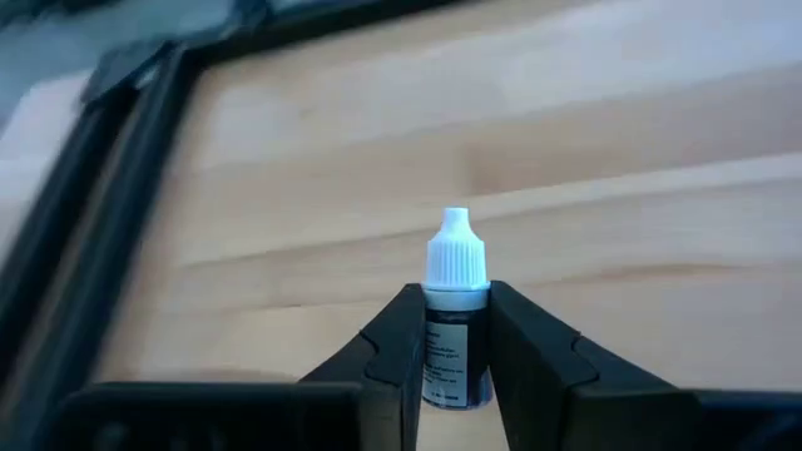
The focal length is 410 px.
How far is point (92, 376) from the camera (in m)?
0.196
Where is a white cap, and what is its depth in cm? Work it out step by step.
Position in the image: (455, 258)
Edge pixels: (427, 249), (484, 249)
Apparent size = 484 - 427 = 57 px
Actual size ≈ 1.4 cm
Depth = focal length × actual size / apparent size = 410 × 1.4 / 57 = 10.1 cm
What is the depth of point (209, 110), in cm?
27.4
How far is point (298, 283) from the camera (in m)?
0.193
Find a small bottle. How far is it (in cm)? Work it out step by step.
Position in the image: (458, 388)
Edge pixels: (457, 208), (457, 409)
Apparent size = 409 - 208 = 201 px
Actual size ≈ 4.8 cm
Depth = focal length × actual size / apparent size = 410 × 4.8 / 201 = 9.8 cm
